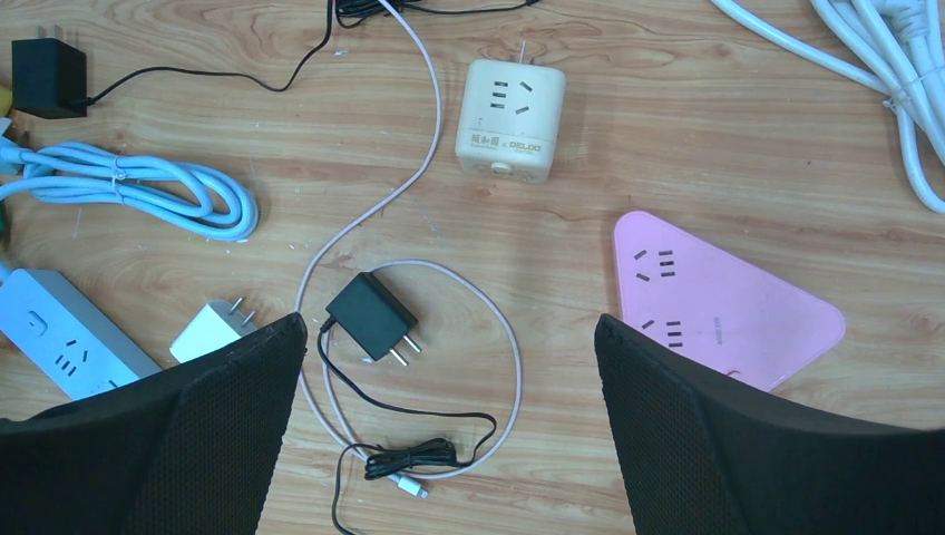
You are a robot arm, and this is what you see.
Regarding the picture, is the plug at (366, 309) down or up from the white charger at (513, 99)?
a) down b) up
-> a
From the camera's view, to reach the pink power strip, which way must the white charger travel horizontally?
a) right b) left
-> a
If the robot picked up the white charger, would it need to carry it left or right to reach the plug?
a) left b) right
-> a
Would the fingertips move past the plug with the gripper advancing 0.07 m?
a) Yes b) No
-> b
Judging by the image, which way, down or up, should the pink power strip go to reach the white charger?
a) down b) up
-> b
